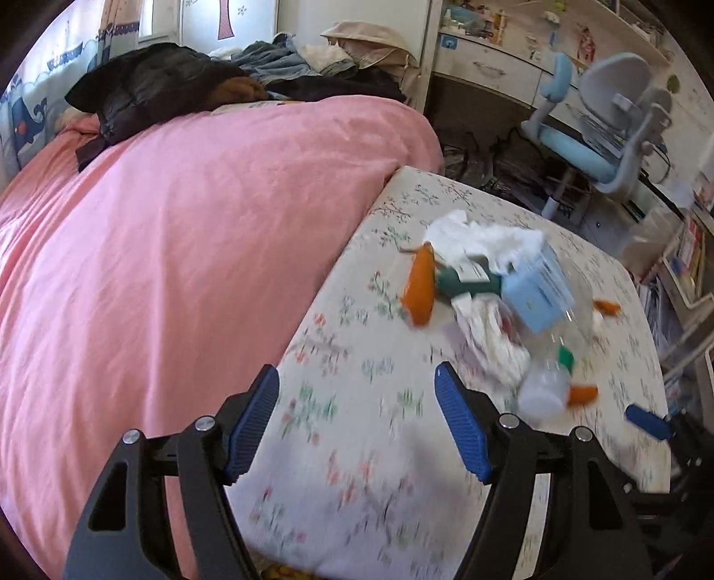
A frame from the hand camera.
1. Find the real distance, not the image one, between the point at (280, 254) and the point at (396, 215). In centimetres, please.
Estimated: 15.9 cm.
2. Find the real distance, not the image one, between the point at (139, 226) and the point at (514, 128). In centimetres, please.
Estimated: 170.5 cm.
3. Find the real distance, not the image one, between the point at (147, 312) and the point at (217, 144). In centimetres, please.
Estimated: 27.8 cm.
